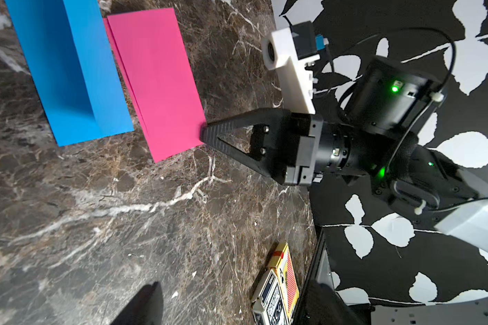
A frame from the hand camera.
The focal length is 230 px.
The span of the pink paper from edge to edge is 57 mm.
